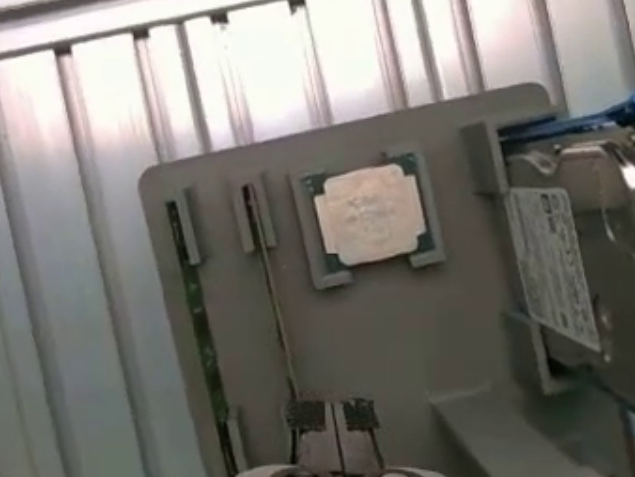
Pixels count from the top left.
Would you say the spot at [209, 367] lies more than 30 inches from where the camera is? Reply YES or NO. NO
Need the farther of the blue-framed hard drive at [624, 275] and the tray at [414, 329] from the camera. the tray
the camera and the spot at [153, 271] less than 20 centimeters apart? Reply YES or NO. NO
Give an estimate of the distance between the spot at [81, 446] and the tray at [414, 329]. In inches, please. 6.9 inches
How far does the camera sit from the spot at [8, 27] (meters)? 0.355 meters
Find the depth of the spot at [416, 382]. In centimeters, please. 37.1 centimeters
